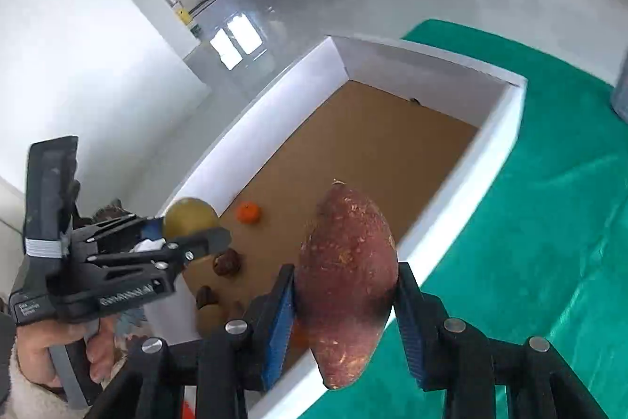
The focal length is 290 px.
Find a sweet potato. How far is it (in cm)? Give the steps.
Location: (348, 267)
Edge pixels: (294, 276), (392, 300)
Size in pixels = √((392 - 294)² + (300 - 276)²) = 101 px
Actual size ≈ 3.8 cm
Distance = focal length × actual size / size in pixels = 290 × 3.8 / 101 = 10.9 cm
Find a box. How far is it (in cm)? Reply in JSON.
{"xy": [481, 94], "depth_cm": 26.6}
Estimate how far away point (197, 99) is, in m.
1.469
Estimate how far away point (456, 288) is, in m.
0.239
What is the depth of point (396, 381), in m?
0.214
